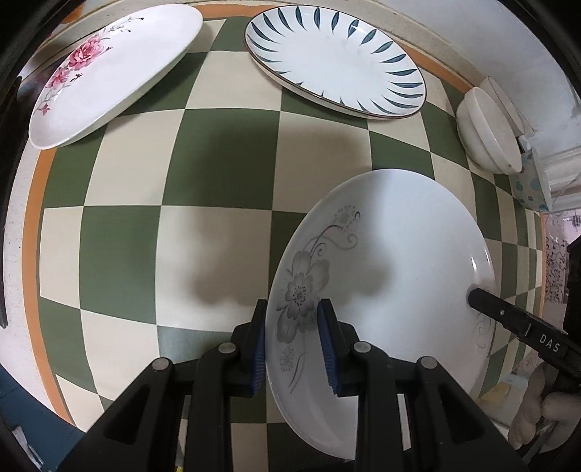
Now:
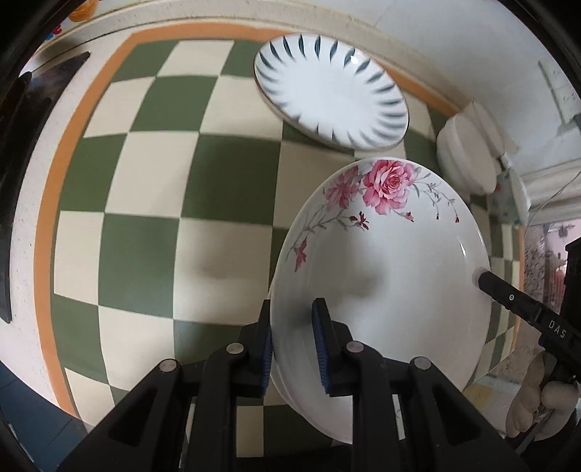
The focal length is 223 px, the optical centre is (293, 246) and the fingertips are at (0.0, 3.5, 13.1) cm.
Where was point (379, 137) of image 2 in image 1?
[394, 105]
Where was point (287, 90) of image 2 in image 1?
[286, 59]
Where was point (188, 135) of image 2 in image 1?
[173, 112]
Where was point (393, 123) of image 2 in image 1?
[408, 92]
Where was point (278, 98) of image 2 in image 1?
[276, 67]
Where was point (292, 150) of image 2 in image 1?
[293, 119]
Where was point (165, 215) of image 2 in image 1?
[149, 203]
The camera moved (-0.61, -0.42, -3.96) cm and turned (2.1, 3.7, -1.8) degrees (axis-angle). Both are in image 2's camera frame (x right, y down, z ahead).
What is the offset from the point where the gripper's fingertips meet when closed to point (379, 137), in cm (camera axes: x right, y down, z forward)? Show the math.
In image 1: (394, 105)
Lens distortion: too large to triangulate
Estimated depth: about 24.4 cm
Right of the camera: about 10.9 cm
Down from the camera: about -13.8 cm
Offset = (right, down, depth) - fingertips = (10.9, -13.8, 24.4) - (0.0, 3.5, 13.1) = (10.9, -17.3, 11.3) cm
Would closing now pinch that exact spot? no
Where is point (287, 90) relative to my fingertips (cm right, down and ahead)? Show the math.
In image 1: (286, 59)
Lens distortion: too large to triangulate
Estimated depth: about 22.1 cm
Right of the camera: about -0.7 cm
Down from the camera: about -18.7 cm
Offset = (right, down, depth) - fingertips = (-0.7, -18.7, 22.1) - (0.0, 3.5, 13.1) = (-0.7, -22.2, 9.0) cm
Would closing now pinch that exact spot? no
